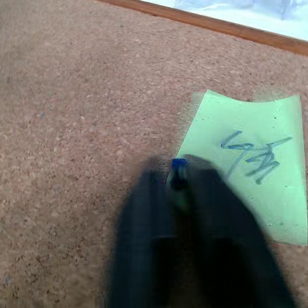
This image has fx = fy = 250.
the blue pushpin seen at (177, 167) vs pixel (198, 79) farther	pixel (198, 79)
pixel (267, 197) camera distance (cm)	10.1
depth of pixel (244, 11) (cm)	24.9
distance from camera to pixel (20, 57) (cm)	17.6
pixel (75, 215) or pixel (84, 89) in front	pixel (75, 215)
viewer distance to pixel (6, 189) (cm)	10.4
estimated 3D distance, the blue pushpin seen at (177, 167) to pixel (244, 11) (cm)	22.5
distance from pixel (198, 79) to pixel (75, 215) (cm)	11.0
